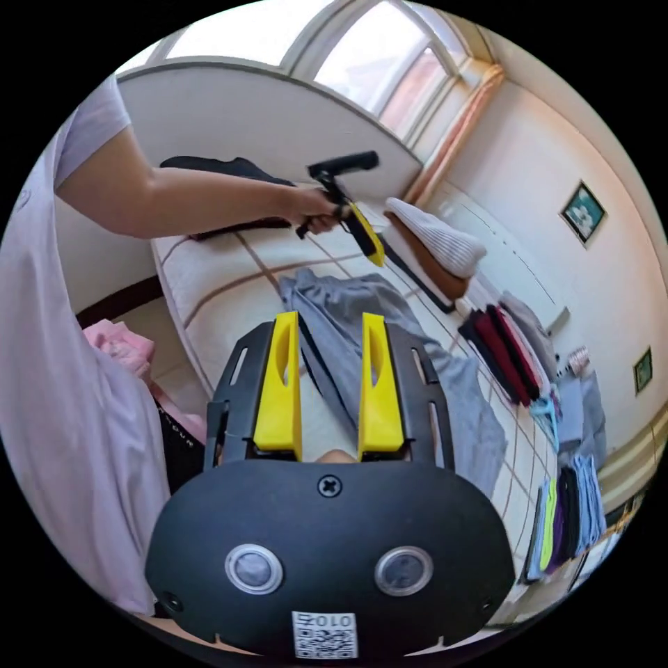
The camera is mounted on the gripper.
I'm trying to figure out how much farther back the spot at pixel <467, 187> is than the spot at pixel <339, 240>. Any idea?
A) 9.6 cm
B) 70.4 cm
C) 36.2 cm
D) 18.7 cm
=> B)
Tell me the distance from the viewpoint to the spot at pixel <387, 413>.
A) 3.5 cm
B) 6.9 cm
=> B)
Estimate the distance from the camera to the spot at pixel <497, 316>.
A) 48.8 cm
B) 31.3 cm
=> A)
Give me the depth of the spot at pixel <422, 271>.
A) 60.2 cm
B) 27.9 cm
C) 130.0 cm
D) 12.9 cm
=> A)
